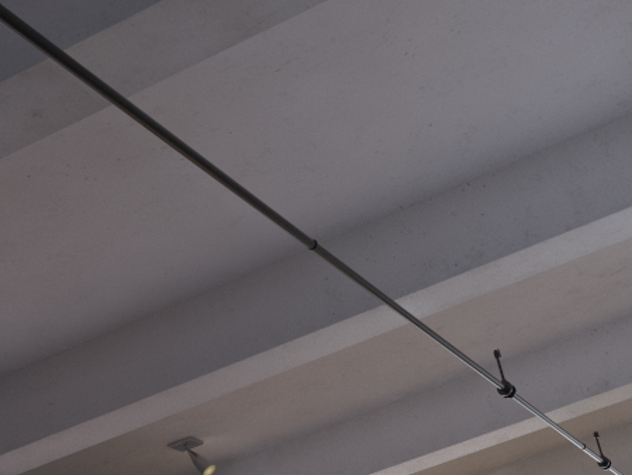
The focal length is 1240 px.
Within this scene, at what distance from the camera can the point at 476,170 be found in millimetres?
6655

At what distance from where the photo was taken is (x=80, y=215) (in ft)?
20.4

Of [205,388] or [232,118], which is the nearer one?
[232,118]

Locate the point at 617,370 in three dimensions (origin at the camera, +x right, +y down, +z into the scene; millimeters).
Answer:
(2208, 969, 8987)

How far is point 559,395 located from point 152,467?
3.27 meters

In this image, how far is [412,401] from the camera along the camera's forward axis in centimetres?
961

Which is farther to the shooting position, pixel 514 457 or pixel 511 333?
pixel 514 457

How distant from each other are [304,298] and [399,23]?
6.67ft

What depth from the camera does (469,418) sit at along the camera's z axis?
30.7 ft

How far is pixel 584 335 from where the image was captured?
9.19 meters

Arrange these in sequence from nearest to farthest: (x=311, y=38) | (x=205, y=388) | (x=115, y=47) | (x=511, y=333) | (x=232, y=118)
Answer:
(x=115, y=47) → (x=311, y=38) → (x=232, y=118) → (x=205, y=388) → (x=511, y=333)

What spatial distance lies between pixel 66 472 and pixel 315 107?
484 cm

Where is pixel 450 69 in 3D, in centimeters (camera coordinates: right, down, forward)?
(61, -76, 576)

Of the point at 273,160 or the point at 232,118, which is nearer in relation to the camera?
the point at 232,118

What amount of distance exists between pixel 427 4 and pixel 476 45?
43 centimetres

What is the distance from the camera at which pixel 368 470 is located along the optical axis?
9580 mm

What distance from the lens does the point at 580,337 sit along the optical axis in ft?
30.2

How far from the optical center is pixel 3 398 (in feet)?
25.0

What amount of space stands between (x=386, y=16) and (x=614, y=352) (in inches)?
179

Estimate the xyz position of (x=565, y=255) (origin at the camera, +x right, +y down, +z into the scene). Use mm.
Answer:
(1333, 94, 6625)

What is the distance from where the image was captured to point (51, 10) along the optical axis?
14.3 ft

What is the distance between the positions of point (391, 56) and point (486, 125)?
2.94ft

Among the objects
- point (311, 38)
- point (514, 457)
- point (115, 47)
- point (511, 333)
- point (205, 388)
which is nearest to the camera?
point (115, 47)
